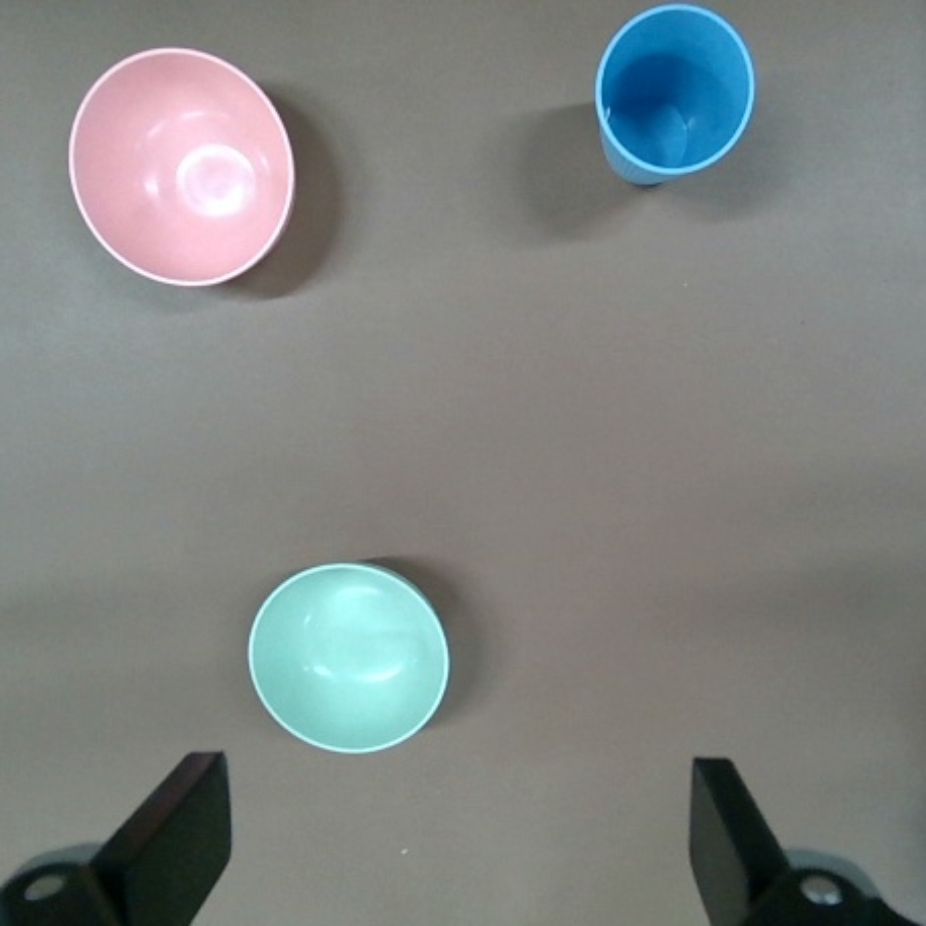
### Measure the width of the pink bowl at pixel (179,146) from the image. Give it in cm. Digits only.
13.6

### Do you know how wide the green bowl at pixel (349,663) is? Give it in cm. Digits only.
13.6

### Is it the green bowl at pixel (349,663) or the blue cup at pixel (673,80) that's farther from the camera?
green bowl

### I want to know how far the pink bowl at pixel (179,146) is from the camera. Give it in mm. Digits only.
512

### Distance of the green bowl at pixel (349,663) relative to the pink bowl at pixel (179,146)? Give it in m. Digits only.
0.374

